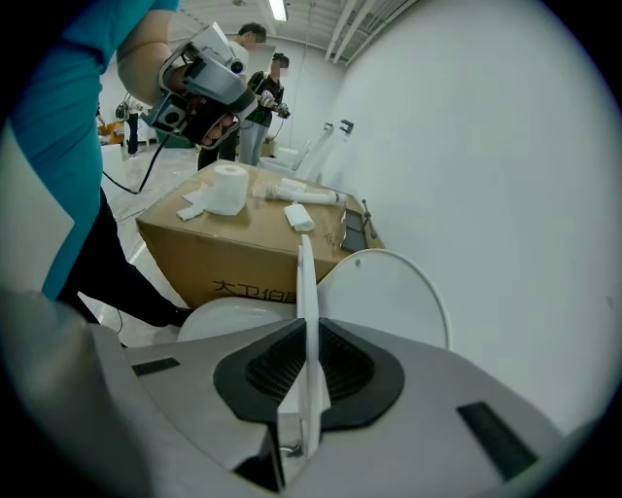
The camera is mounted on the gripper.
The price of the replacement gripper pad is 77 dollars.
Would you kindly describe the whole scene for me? A wide-angle camera looks past a grey gripper with black parts towards a brown box holding a white roll and several other small items. On the left, a person in a blue top holds a grey handheld device, and other people stand further back. The room has white walls and a bright ceiling light.
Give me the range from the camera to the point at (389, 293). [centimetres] Approx. 22.3 centimetres.
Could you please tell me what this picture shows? It is a fisheye view from a gripper facing a cardboard box with a white paper roll and other small items on top, beside a white wall, with people standing nearby.
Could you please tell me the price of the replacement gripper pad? 77 dollars
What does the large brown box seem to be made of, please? It seems to be made of cardboard.
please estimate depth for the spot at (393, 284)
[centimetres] Approx. 22.0 centimetres.
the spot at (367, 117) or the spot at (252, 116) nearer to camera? The spot at (367, 117).
